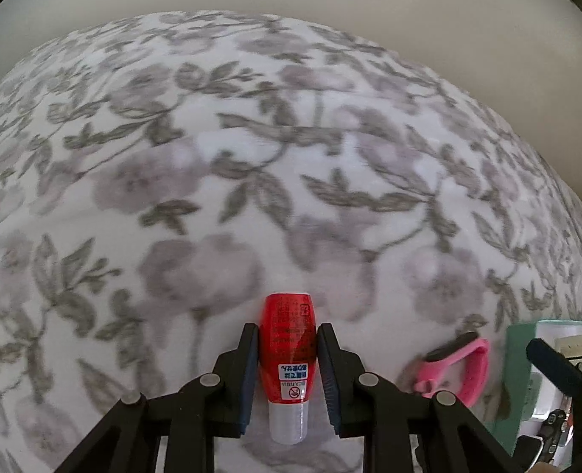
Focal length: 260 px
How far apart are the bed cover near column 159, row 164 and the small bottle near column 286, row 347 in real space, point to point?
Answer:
about 12.5 cm
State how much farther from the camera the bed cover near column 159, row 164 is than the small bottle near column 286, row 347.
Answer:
about 3.8 cm
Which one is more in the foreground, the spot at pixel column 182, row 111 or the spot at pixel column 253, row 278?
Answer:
the spot at pixel column 253, row 278
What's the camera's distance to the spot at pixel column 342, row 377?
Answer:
about 7.8 cm
